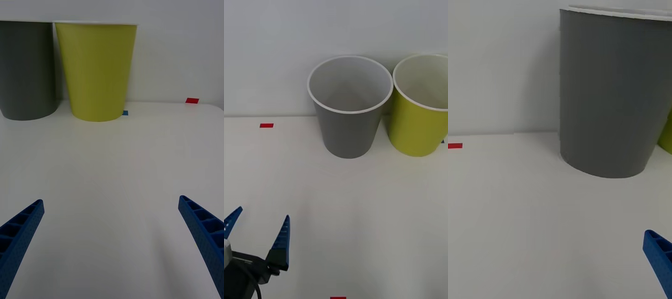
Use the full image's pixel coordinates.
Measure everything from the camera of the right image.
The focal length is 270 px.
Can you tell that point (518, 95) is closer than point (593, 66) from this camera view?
No

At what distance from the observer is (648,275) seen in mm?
279

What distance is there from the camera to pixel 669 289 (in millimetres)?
115

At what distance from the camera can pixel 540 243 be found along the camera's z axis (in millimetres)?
303

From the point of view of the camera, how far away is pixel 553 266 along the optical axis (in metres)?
0.28

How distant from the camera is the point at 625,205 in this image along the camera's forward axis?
1.239ft

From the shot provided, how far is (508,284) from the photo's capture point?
252 millimetres

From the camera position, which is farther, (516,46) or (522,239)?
(516,46)

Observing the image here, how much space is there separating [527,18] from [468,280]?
15.52 inches

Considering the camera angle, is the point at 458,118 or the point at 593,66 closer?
the point at 593,66

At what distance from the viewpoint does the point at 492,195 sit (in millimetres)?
367

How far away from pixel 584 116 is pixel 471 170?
19.4 centimetres

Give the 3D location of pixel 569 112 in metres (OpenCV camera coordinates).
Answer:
(0.013, -0.057, 0.417)

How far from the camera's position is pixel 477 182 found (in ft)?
1.29

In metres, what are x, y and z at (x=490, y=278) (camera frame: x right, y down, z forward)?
(-0.068, 0.128, 0.255)

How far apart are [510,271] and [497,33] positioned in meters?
0.36

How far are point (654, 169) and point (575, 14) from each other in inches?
11.04
